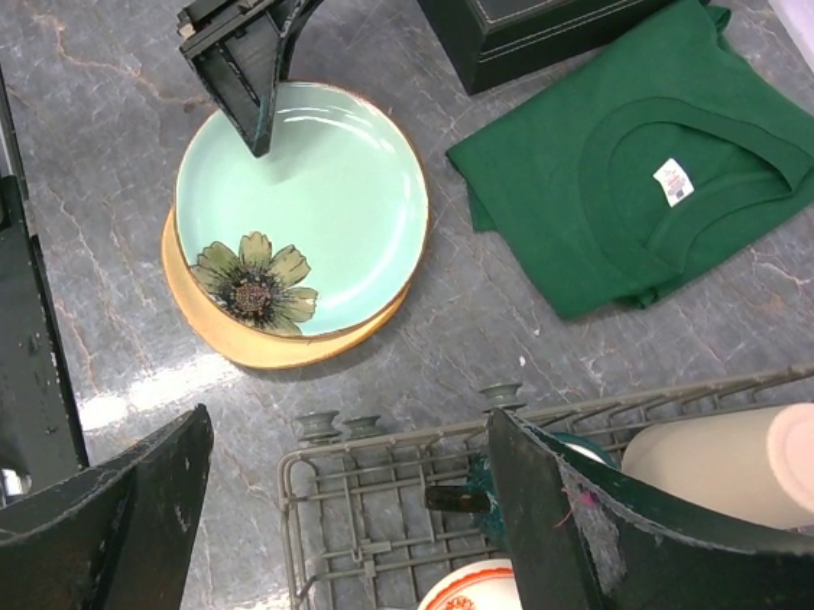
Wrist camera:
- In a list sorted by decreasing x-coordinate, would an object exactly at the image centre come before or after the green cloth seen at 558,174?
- After.
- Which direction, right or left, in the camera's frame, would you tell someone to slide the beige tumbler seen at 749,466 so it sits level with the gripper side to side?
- Left.
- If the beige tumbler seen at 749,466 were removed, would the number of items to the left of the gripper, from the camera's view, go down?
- No.
